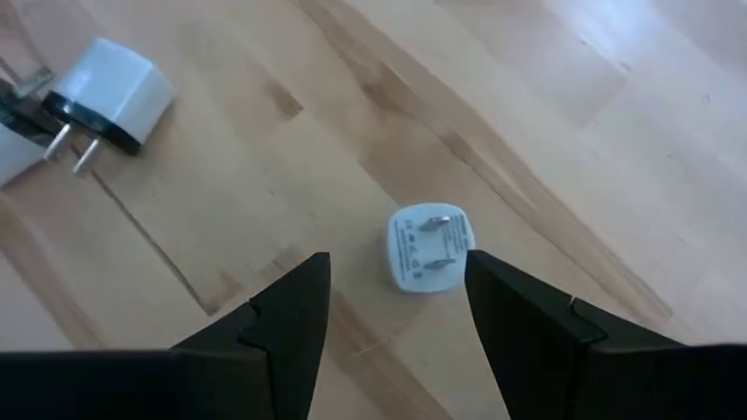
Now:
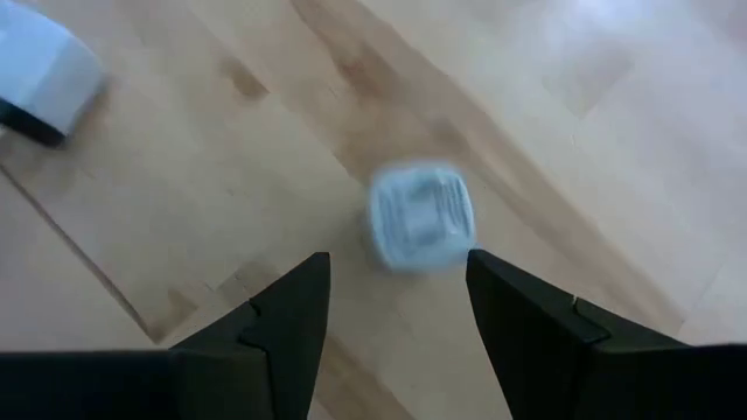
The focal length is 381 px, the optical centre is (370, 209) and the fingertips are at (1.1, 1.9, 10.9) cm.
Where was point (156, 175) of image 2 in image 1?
[212, 178]
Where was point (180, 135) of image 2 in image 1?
[230, 145]
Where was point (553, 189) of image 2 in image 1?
[552, 195]
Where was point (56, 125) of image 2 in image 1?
[137, 137]
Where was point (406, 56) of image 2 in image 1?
[420, 77]
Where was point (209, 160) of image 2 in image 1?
[253, 166]
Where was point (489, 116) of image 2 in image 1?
[493, 127]
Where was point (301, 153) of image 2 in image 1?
[330, 161]
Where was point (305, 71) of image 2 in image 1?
[333, 91]
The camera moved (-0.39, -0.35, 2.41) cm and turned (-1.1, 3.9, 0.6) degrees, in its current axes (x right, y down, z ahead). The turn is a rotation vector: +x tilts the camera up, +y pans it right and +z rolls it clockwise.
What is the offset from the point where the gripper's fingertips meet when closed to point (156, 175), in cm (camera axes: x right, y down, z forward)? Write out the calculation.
Same point in image 1: (212, 178)
Lens distortion: small
Corrected for the turn = (212, 178) rotated by (1.1, -3.9, -0.6) degrees = (180, 171)
Parallax in x = 180 - 156 = 24 px
Pixels from centre = 180 - 370 = -190 px
Depth = (focal length * move right - pixels from centre * move ahead) / parallax = (381 * (-0.39) - (-190) * 2.41) / 24 = (-148.59 - (-457.9)) / 24 = 309.31 / 24 = 12.9 cm
Right of the camera = (x - centre x) * depth / focal length = (156 - 370) * 12.9 / 381 = -7.2 cm
Down from the camera = (y - centre y) * depth / focal length = (175 - 209) * 12.9 / 381 = -1.2 cm
Offset = (right, down, depth) - fingertips = (-7.2, -1.2, 12.9) - (1.1, 1.9, 10.9) = (-8.3, -3.1, 2.0) cm
Between the fingers? no
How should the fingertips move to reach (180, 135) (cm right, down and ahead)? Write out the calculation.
Same point in image 1: (230, 145)
Lens distortion: small
Corrected for the turn = (230, 145) rotated by (1.1, -3.9, -0.6) degrees = (198, 137)
Parallax in x = 198 - 180 = 18 px
Pixels from centre = 198 - 370 = -172 px
Depth = (focal length * move right - pixels from centre * move ahead) / parallax = (381 * (-0.39) - (-172) * 2.41) / 18 = (-148.59 - (-414.52)) / 18 = 265.93 / 18 = 14.8 cm
Right of the camera = (x - centre x) * depth / focal length = (180 - 370) * 14.8 / 381 = -7.4 cm
Down from the camera = (y - centre y) * depth / focal length = (135 - 209) * 14.8 / 381 = -2.9 cm
Offset = (right, down, depth) - fingertips = (-7.4, -2.9, 14.8) - (1.1, 1.9, 10.9) = (-8.5, -4.8, 3.9) cm
Between the fingers? no
